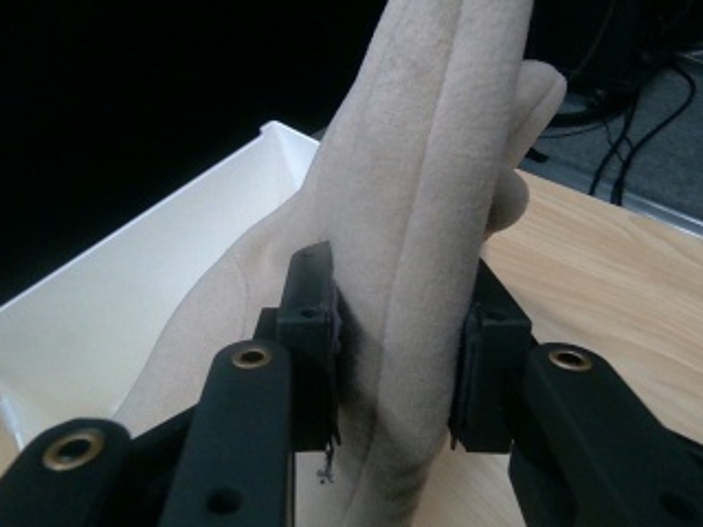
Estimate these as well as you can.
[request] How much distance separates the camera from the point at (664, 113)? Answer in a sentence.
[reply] The point at (664, 113) is at a depth of 149cm.
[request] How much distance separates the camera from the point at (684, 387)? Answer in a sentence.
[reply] The point at (684, 387) is at a depth of 32cm.
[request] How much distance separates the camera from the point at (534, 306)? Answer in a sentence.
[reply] The point at (534, 306) is at a depth of 39cm.
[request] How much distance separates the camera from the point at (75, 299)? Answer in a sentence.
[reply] The point at (75, 299) is at a depth of 34cm.
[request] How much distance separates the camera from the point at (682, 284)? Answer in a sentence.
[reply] The point at (682, 284) is at a depth of 38cm.
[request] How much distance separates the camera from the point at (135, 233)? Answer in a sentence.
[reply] The point at (135, 233) is at a depth of 35cm.
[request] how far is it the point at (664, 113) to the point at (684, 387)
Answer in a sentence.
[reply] The distance from the point at (664, 113) to the point at (684, 387) is 149cm.
